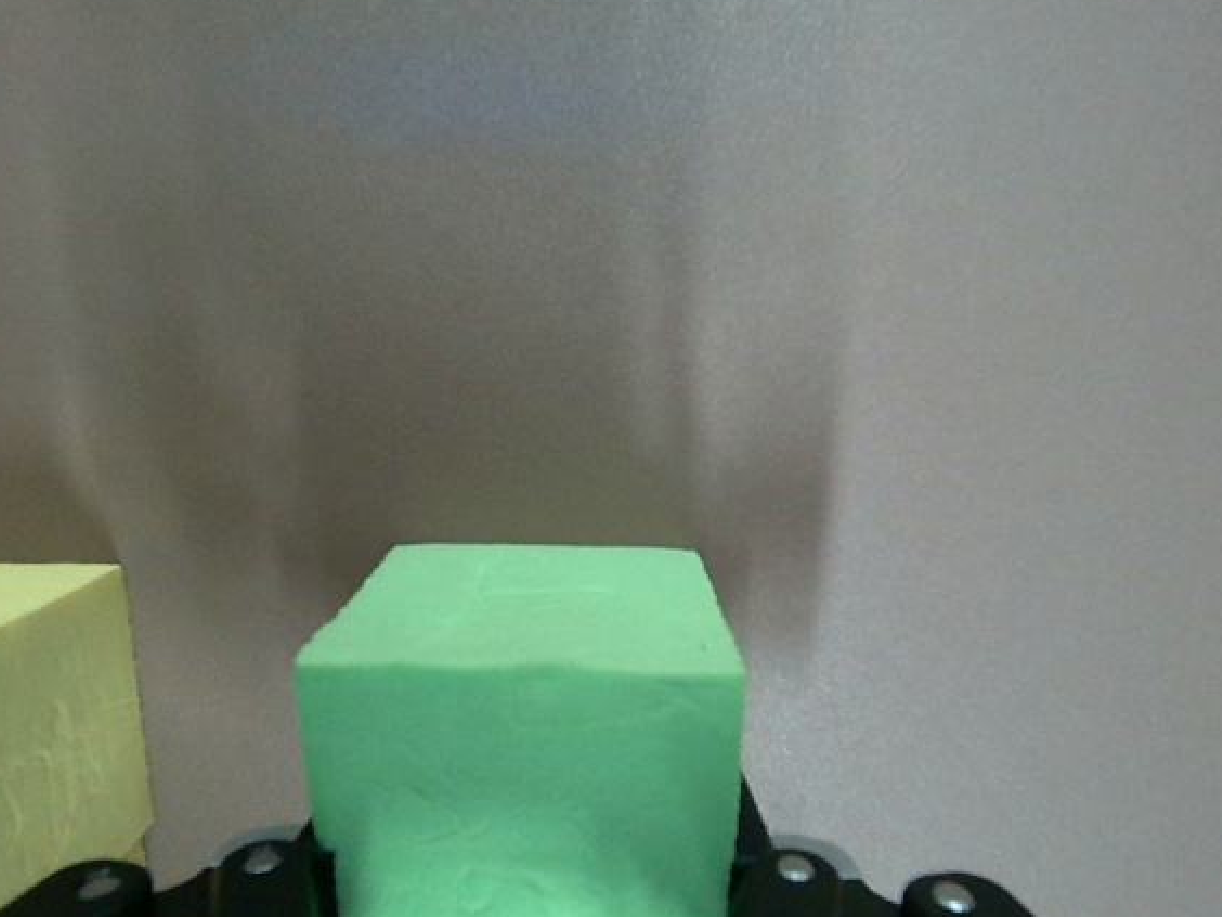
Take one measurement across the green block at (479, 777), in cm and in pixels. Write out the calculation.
Actual size: about 5.6 cm
Edge pixels: (308, 777), (737, 777)
Size in pixels = 737 - 308 = 429 px
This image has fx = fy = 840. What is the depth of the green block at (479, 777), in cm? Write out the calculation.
Distance from the camera = focal length * actual size / size in pixels = 840 * 5.6 / 429 = 11.0 cm
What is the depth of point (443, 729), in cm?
10.7
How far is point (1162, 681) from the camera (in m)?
0.17
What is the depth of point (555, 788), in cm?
10.9
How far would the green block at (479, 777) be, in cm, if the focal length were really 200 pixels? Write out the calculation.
Distance from the camera = focal length * actual size / size in pixels = 200 * 5.6 / 429 = 2.6 cm
